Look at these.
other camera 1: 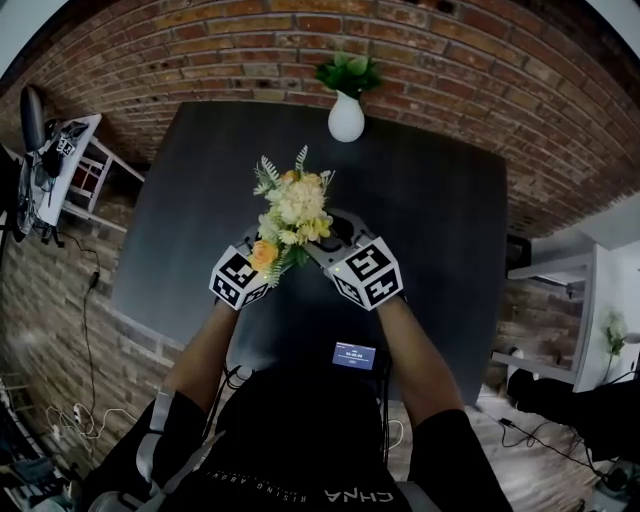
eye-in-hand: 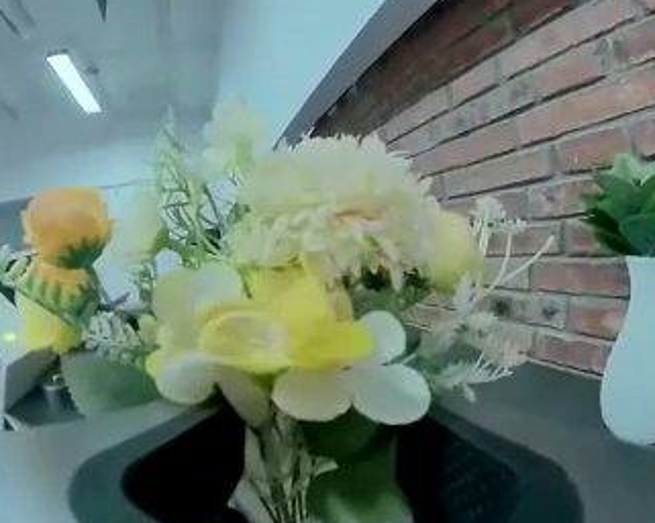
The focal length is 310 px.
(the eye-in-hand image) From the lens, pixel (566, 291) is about 41.1 cm away.
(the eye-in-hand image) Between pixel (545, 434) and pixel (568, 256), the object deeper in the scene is pixel (568, 256).
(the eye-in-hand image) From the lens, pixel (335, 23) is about 61.3 cm away.
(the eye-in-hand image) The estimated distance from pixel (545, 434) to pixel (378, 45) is 77.1 cm.
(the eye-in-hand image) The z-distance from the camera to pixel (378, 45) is 59.9 cm.
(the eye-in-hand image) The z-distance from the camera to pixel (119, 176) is 358.3 cm.
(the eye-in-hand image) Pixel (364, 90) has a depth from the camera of 80.5 cm.
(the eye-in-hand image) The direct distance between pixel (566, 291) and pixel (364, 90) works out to 71.6 cm.
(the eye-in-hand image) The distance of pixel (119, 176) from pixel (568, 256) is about 463.6 cm.
